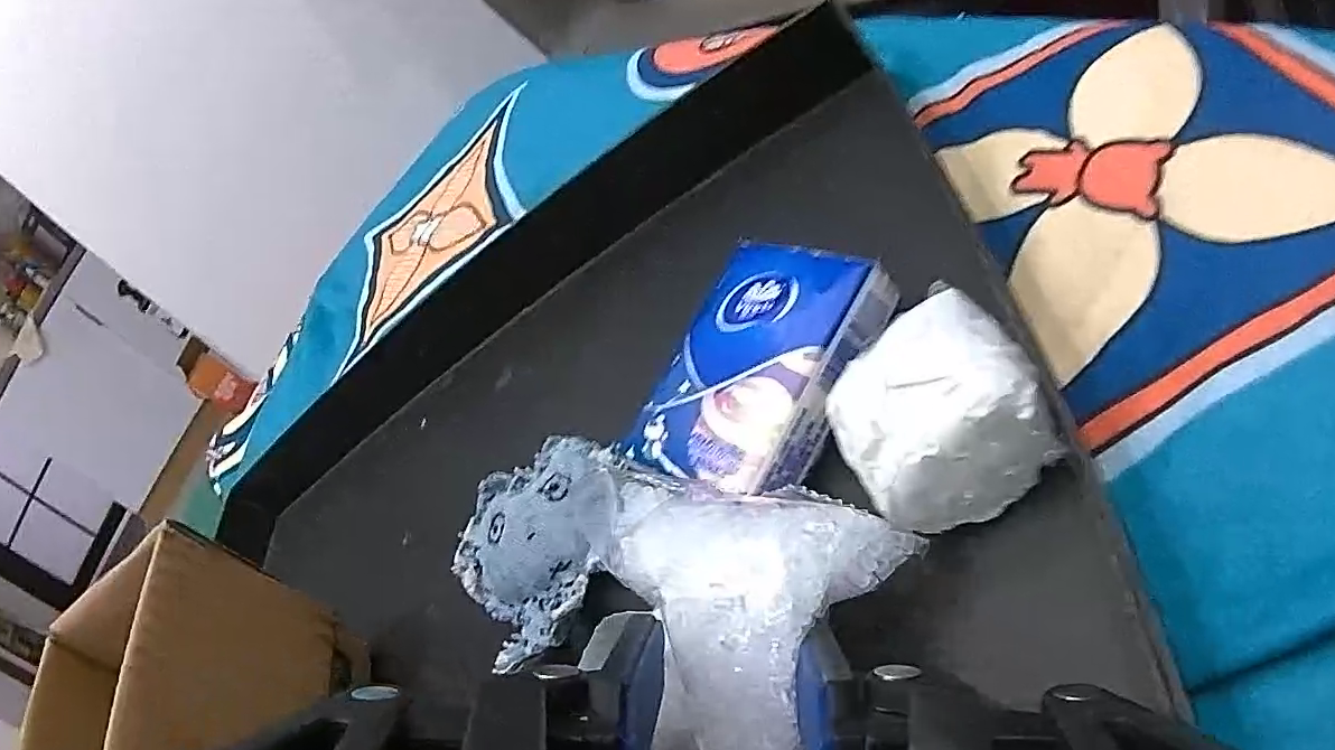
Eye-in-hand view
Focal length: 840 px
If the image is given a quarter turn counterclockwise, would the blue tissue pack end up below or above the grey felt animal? above
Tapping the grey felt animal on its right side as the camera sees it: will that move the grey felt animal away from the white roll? yes
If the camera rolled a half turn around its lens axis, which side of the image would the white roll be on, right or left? left
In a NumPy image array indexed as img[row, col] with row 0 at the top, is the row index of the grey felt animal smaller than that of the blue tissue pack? no
